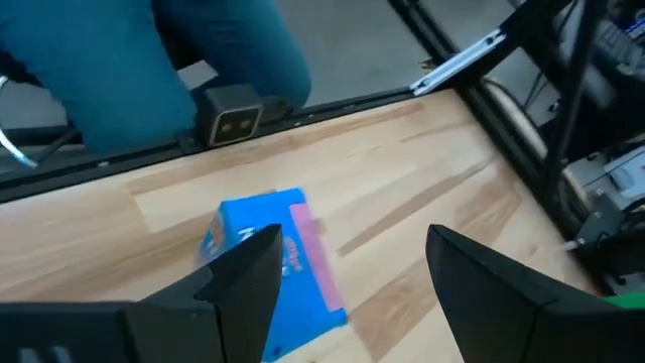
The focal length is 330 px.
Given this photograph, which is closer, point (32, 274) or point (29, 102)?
point (32, 274)

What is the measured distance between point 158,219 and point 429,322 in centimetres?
27.4

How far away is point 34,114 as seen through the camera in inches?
40.76

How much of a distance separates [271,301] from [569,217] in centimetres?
58.3

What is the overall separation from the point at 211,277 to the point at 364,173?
1.059 ft

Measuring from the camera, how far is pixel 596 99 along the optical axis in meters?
0.790

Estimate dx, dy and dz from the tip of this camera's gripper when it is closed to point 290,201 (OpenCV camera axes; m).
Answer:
(-0.029, -0.010, 0.058)

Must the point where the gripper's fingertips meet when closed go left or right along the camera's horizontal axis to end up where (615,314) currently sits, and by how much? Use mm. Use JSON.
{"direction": "right", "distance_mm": 29}

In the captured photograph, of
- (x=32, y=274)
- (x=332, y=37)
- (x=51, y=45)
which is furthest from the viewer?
(x=332, y=37)

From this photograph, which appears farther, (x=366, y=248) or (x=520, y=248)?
(x=520, y=248)

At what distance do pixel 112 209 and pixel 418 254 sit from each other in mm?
299

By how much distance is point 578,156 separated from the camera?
849mm

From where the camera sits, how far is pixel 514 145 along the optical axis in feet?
1.793

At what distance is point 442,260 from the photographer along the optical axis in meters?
0.091

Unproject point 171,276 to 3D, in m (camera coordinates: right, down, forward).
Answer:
(-0.115, 0.068, 0.239)

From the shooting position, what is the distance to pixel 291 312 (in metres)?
0.139

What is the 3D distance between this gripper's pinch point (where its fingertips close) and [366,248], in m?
0.233

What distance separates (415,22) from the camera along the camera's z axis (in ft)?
1.927

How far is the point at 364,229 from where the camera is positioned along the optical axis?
0.345m

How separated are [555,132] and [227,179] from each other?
0.478 m

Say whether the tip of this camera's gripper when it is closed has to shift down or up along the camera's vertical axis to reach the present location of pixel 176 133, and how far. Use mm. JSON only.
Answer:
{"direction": "up", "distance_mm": 64}

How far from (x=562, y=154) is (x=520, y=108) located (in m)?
0.169

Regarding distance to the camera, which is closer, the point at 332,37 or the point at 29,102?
the point at 29,102

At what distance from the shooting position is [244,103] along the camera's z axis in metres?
0.273

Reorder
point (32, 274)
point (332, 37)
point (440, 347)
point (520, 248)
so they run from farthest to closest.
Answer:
point (332, 37)
point (520, 248)
point (440, 347)
point (32, 274)

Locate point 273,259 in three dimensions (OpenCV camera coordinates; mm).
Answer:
(-15, 21, 90)

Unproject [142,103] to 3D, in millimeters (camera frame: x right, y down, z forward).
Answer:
(-234, -103, 408)
